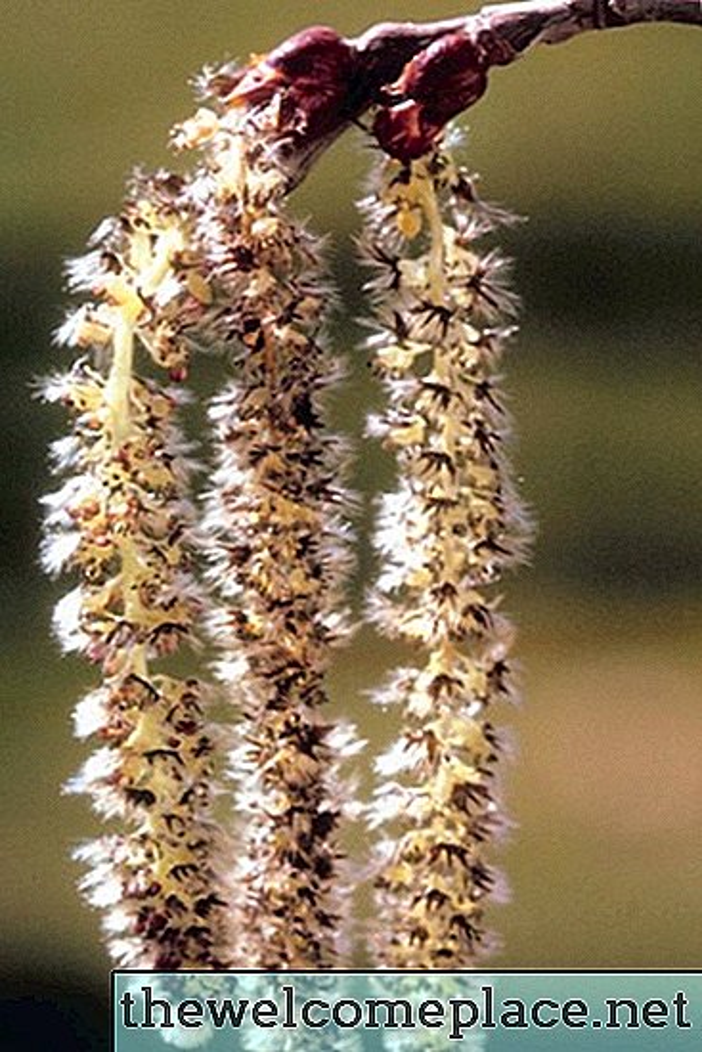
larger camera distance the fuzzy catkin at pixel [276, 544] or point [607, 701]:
point [607, 701]
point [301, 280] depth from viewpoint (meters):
0.188
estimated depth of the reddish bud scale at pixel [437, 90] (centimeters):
19.5
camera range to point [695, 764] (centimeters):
23.0
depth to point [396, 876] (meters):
0.192
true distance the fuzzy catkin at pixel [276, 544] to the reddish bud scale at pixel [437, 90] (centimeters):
3.2
